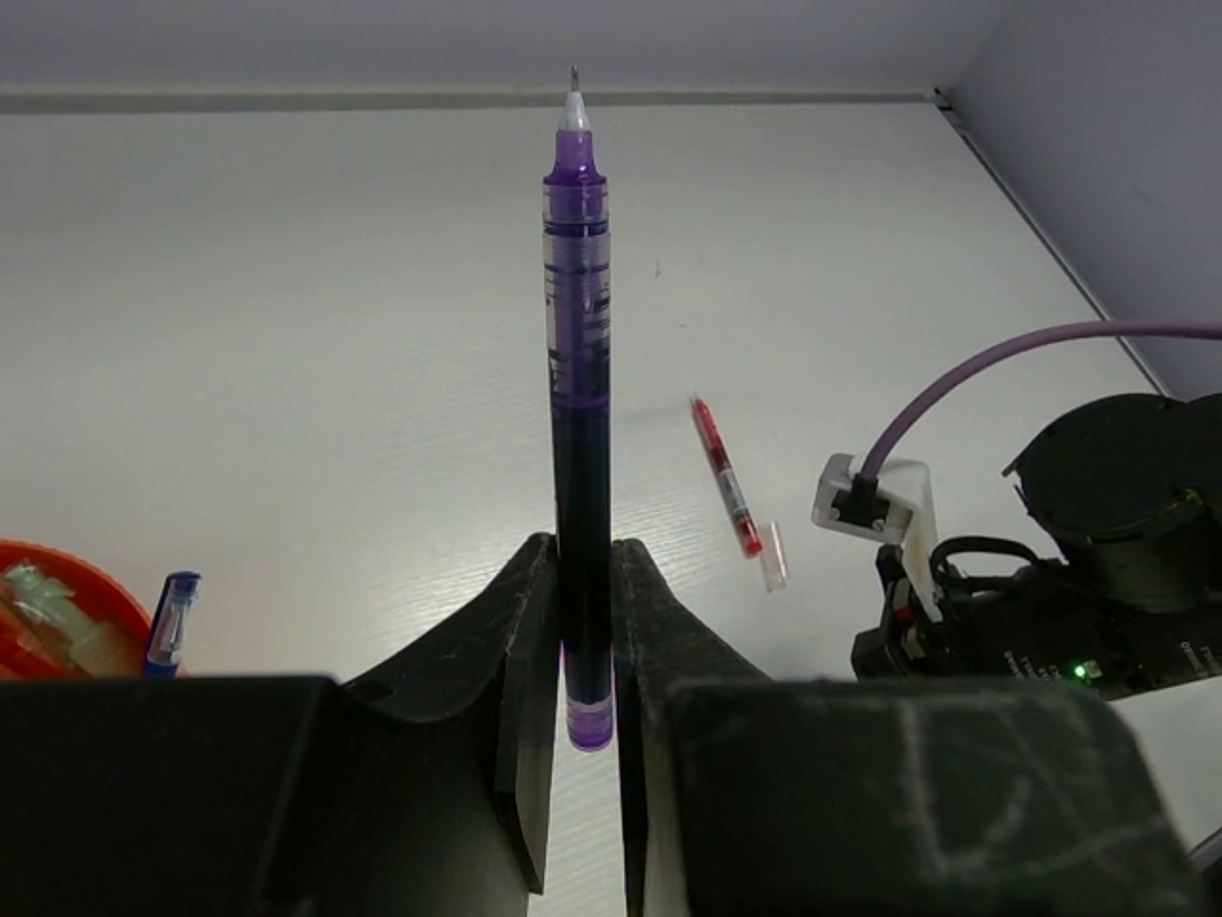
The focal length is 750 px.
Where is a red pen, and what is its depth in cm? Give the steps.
Location: (736, 505)
Edge pixels: (694, 396), (755, 555)
Size in the image = √((755 - 694)² + (555 - 396)²) = 170 px
Actual size ≈ 12.1 cm
Distance = focal length × actual size / size in the image = 750 × 12.1 / 170 = 53.4 cm
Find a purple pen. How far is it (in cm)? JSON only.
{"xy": [575, 190], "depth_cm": 10.2}
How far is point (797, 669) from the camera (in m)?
0.452
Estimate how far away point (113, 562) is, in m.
0.372
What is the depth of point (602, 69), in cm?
69.7
